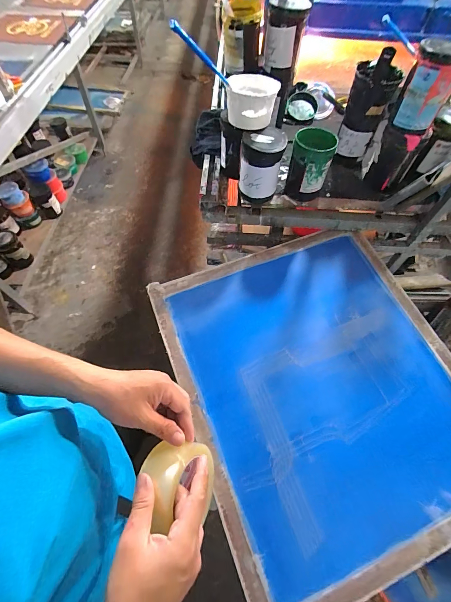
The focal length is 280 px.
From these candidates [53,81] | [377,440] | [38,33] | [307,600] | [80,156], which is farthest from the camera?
[80,156]

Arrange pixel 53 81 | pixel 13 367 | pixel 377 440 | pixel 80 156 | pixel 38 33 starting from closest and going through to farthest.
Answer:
pixel 13 367, pixel 377 440, pixel 53 81, pixel 38 33, pixel 80 156

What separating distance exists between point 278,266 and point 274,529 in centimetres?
62.0

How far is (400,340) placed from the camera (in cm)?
73.3

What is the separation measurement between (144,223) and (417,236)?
166.5 centimetres

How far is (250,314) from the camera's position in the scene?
2.509 ft

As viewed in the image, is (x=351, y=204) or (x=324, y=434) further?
(x=351, y=204)

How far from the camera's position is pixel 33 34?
5.011 feet

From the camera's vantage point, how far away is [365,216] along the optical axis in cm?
86.7

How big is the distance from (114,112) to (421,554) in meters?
3.04

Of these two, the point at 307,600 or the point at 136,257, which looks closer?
the point at 307,600

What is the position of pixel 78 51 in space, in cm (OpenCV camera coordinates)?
(-69.5, -117.7, 134.4)

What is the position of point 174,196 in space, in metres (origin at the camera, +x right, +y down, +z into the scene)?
(-0.385, -0.788, 2.143)

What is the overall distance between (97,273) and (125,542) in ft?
5.46

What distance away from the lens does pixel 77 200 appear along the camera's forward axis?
2140 mm

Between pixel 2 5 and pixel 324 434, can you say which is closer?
pixel 324 434

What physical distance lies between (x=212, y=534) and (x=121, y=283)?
1284mm

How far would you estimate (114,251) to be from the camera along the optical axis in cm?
181.8

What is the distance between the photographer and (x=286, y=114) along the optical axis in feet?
3.45

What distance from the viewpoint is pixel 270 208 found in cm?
85.2

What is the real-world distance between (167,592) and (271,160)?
30.53 inches

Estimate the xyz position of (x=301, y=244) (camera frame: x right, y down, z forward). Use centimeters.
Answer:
(23.0, -17.1, 86.8)

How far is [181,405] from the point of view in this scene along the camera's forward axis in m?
0.36
